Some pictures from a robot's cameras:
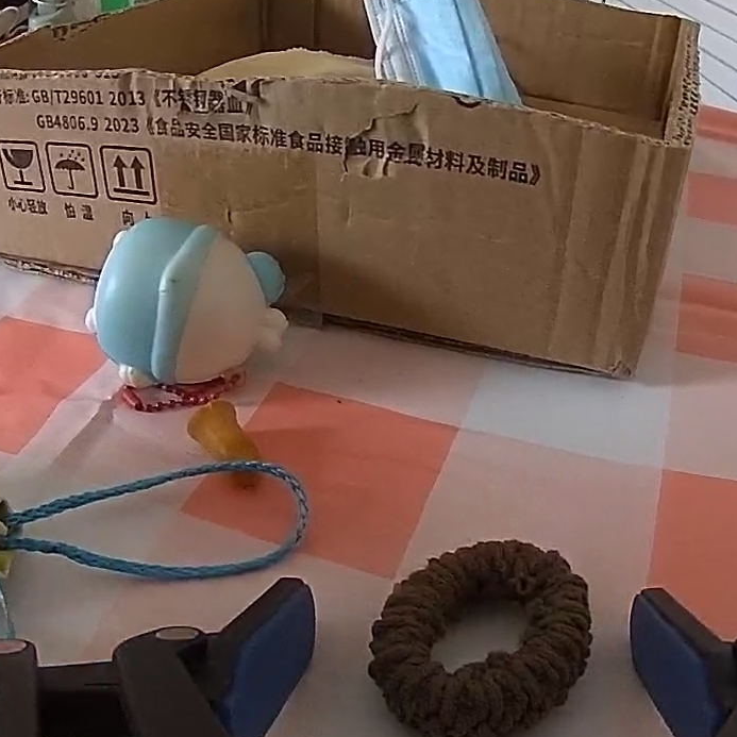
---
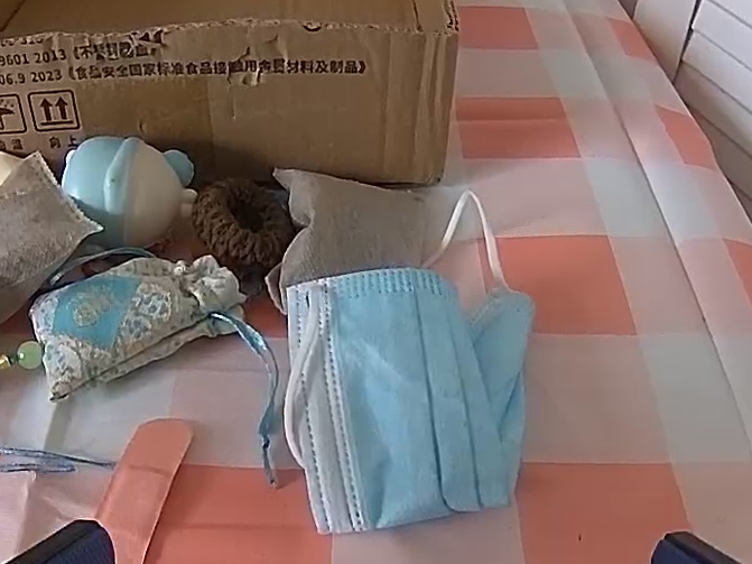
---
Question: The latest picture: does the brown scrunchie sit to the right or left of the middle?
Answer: Left.

